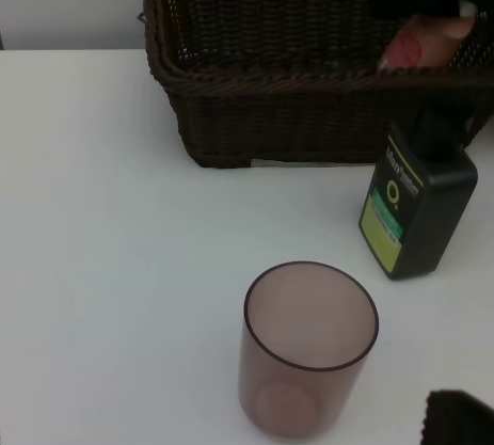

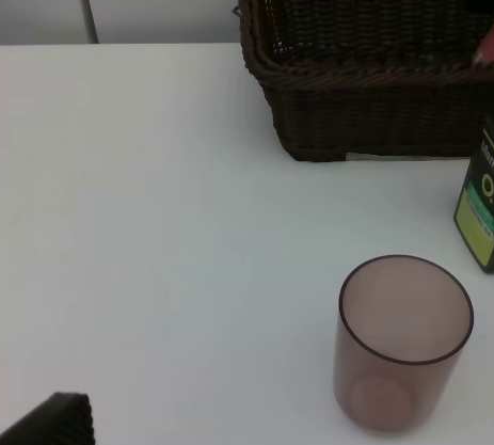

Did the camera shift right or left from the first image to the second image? left
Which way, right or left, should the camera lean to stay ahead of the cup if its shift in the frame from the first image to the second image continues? right
